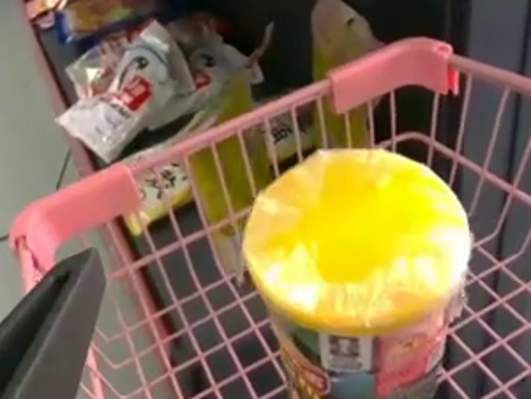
distance from camera to the yellow lid?
a. 174 millimeters
b. 309 millimeters
Answer: a
Planning a pinch grasp on the yellow lid: how wide is it?
a. 9 millimeters
b. 17 millimeters
c. 69 millimeters
d. 34 millimeters
Answer: c
